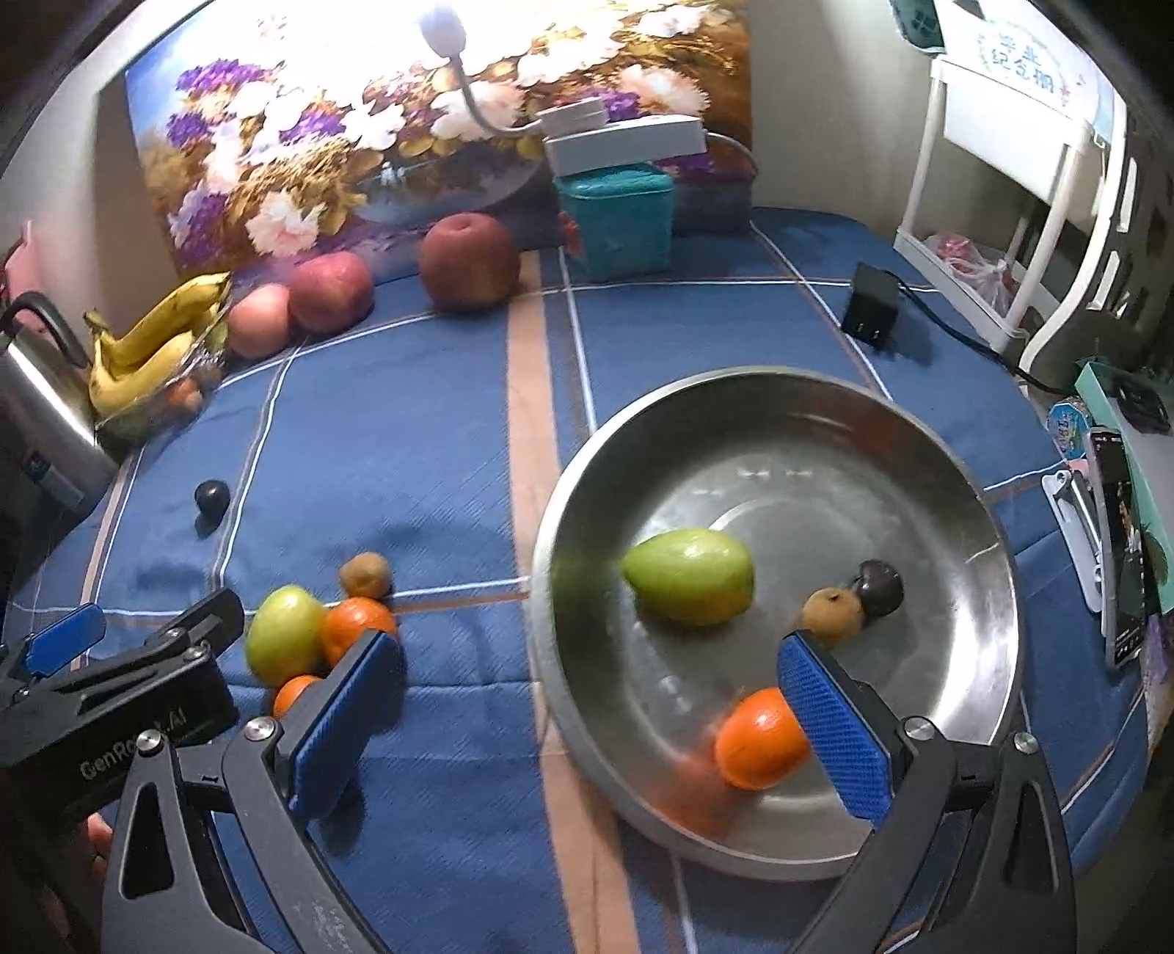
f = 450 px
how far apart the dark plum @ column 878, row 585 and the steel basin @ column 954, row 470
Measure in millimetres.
approx 86 millimetres
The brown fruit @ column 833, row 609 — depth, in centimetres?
Roughly 15.9 centimetres from the viewpoint.
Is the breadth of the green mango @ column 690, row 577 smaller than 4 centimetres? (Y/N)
N
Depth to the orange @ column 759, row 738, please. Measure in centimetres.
Depth: 12.8 centimetres.
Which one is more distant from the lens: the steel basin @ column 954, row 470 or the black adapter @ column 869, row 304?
Farther: the black adapter
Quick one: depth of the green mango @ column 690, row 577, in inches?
About 6.4 inches.
